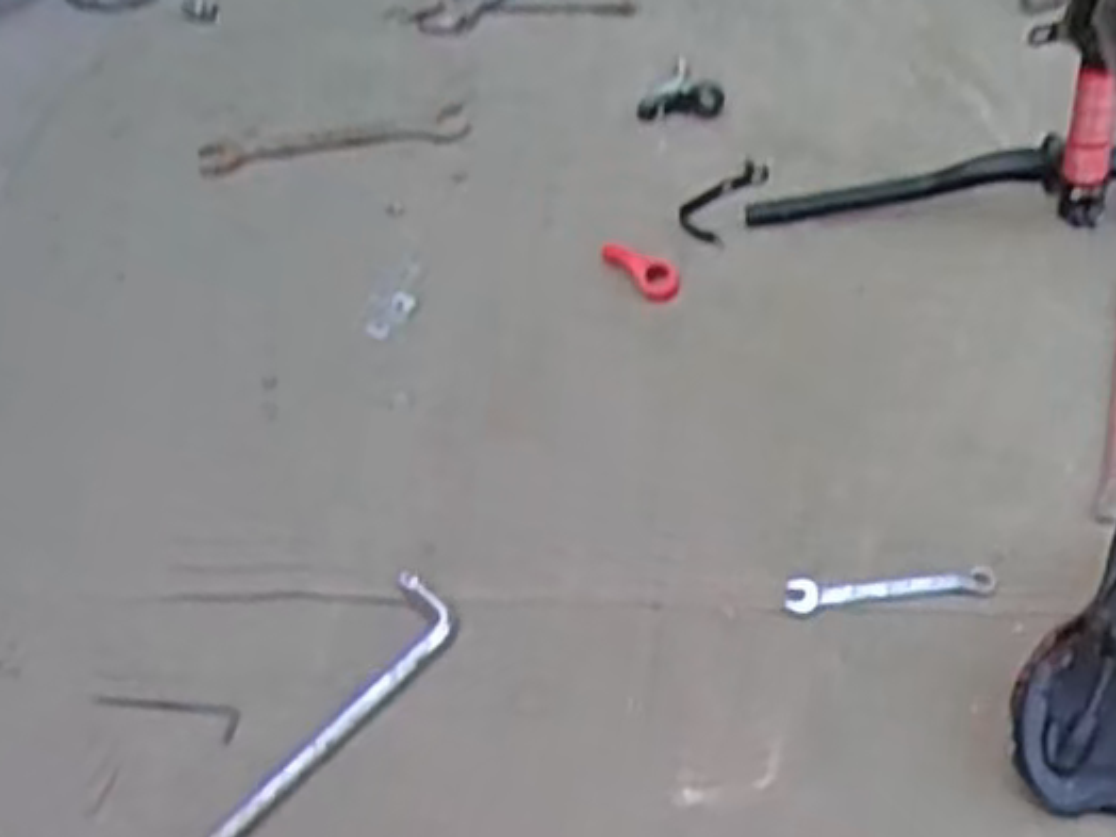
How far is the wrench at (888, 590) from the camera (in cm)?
94.5
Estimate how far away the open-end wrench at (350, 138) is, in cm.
133.9
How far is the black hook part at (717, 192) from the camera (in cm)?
126.6
